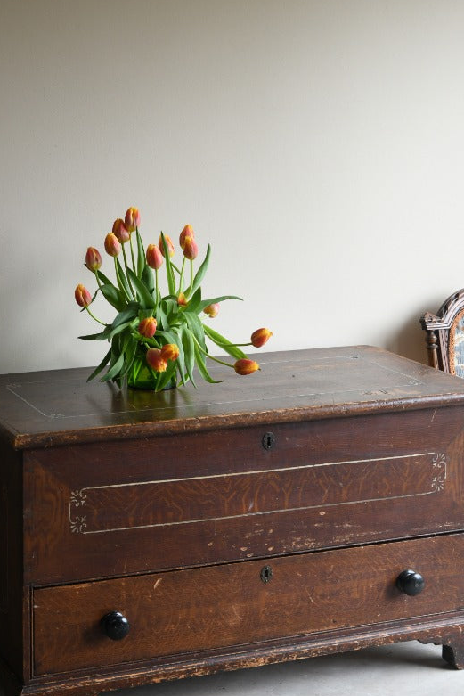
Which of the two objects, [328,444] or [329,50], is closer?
[328,444]

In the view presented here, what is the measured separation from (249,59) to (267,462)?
1.15 m

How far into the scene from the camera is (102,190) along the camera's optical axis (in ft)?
9.90

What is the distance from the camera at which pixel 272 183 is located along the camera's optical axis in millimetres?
3183

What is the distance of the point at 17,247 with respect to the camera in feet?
9.71

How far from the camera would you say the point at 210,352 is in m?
3.16

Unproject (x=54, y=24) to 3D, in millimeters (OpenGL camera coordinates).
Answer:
(-451, 823, -2915)

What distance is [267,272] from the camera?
321 centimetres

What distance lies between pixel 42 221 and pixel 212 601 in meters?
1.07

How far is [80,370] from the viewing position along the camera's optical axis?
2.97 metres

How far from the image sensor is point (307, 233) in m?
3.24

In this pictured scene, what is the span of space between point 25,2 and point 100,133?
14.6 inches

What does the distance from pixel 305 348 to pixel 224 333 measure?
0.82 feet

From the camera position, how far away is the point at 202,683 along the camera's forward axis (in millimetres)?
2838

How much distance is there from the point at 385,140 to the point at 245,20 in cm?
54

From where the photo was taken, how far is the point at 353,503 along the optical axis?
2735 millimetres

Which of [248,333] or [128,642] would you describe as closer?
[128,642]

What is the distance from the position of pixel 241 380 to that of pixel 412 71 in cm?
110

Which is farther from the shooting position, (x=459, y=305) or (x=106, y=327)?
(x=459, y=305)

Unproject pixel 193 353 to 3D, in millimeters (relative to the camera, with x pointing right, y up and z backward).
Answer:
(-91, -13, -2715)

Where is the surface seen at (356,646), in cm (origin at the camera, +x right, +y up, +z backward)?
(31, -73, -279)
